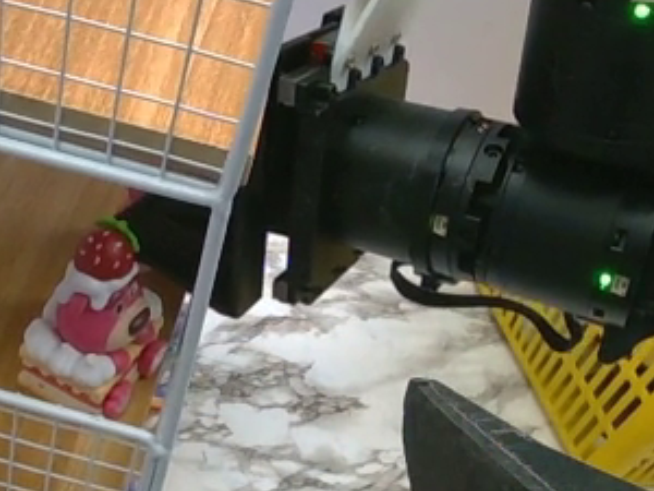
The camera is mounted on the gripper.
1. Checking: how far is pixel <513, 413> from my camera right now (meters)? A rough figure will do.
0.75 meters
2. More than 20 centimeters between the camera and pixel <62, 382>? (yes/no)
yes
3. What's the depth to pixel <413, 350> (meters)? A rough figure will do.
0.77 meters
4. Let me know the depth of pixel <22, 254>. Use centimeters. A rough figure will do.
37 centimeters
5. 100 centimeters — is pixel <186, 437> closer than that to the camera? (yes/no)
yes
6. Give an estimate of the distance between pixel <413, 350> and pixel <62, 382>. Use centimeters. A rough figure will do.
50 centimeters
